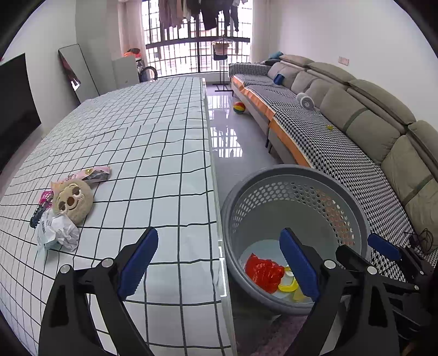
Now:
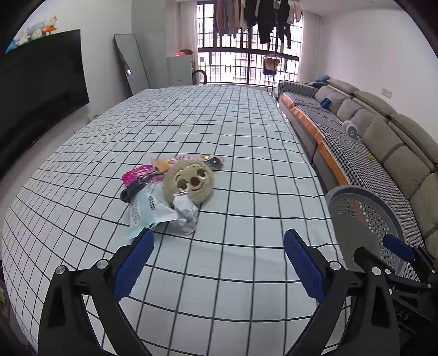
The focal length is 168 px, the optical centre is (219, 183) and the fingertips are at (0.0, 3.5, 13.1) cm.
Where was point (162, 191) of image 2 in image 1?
[53, 213]
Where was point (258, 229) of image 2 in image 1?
[123, 241]
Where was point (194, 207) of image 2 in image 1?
[70, 226]
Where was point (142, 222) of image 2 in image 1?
[41, 243]
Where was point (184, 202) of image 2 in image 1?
[58, 223]
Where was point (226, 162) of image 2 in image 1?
[115, 170]
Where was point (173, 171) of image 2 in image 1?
[56, 195]
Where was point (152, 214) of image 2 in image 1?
[44, 236]
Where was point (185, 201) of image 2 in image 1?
[59, 222]
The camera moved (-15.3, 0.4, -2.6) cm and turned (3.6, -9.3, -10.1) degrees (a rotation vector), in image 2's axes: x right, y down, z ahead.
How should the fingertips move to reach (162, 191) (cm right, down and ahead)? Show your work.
In image 1: (53, 213)
Lens distortion: too large to triangulate
Estimated depth ≈ 22.2 cm
Right of the camera ≈ -7.8 cm
Down from the camera ≈ 1.1 cm
Offset = (right, down, depth) − fingertips = (-7.8, 1.1, 22.2) − (0.0, 3.5, 13.1) = (-7.8, -2.4, 9.1) cm
Between the fingers? no
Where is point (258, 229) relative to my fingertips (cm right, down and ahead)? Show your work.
In image 1: (123, 241)
Lens distortion: too large to triangulate
Estimated depth ≈ 21.3 cm
Right of the camera ≈ 5.2 cm
Down from the camera ≈ 6.1 cm
Offset = (right, down, depth) − fingertips = (5.2, 6.1, 21.3) − (0.0, 3.5, 13.1) = (5.2, 2.6, 8.2) cm
Between the fingers? no
